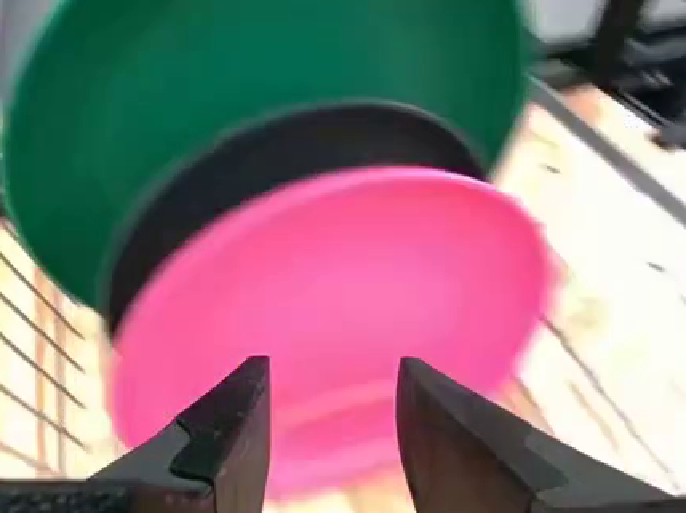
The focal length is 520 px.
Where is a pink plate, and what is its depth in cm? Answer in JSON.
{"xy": [378, 266], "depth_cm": 21.1}
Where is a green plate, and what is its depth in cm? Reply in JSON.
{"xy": [149, 72], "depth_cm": 20.1}
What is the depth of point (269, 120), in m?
0.19
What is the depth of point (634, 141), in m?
0.48
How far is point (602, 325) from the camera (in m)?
0.35
